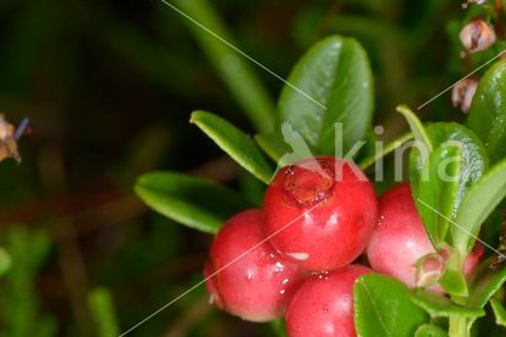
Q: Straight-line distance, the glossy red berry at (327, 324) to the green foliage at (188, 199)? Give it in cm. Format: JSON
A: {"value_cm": 2.1}
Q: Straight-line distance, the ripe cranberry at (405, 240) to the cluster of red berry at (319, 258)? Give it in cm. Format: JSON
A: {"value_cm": 0.6}
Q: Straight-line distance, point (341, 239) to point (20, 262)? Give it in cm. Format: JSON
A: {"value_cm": 6.6}
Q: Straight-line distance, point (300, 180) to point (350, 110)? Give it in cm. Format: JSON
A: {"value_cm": 1.5}
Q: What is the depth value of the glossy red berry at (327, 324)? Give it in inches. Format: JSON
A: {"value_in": 4.0}
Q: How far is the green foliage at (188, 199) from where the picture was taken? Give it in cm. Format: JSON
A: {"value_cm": 11.8}
